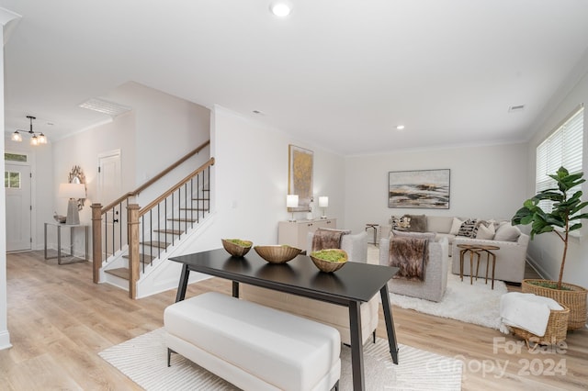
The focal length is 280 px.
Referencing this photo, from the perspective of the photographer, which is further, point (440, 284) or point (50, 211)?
point (50, 211)

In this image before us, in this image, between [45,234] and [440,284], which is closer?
[440,284]

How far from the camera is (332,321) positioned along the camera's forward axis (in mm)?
2045

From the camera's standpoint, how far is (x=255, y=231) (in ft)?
16.7

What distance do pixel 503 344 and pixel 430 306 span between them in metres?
0.83

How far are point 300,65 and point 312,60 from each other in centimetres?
17

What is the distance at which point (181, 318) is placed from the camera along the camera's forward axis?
73.7 inches

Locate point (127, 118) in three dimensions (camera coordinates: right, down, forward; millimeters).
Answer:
(-2897, -1333, 4910)

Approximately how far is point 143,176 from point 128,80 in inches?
74.8

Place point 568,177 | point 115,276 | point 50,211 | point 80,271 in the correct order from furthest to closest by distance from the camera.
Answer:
point 50,211 → point 80,271 → point 115,276 → point 568,177

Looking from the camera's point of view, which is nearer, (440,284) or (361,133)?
(440,284)

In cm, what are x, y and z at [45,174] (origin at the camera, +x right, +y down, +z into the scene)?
(-590, -49, 671)

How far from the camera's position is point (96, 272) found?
13.3 feet

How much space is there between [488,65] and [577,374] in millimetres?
2729

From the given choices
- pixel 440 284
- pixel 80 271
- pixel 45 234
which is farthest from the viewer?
pixel 45 234

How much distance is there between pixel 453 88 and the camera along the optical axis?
3.46 metres

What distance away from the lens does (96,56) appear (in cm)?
278

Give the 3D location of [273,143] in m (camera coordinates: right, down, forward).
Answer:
(-0.40, -1.01, 5.49)

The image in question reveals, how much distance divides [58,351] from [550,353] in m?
3.95

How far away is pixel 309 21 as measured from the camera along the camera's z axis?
2186 millimetres

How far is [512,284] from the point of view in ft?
13.5

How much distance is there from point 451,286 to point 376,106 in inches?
109

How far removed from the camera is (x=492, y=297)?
3.46 meters
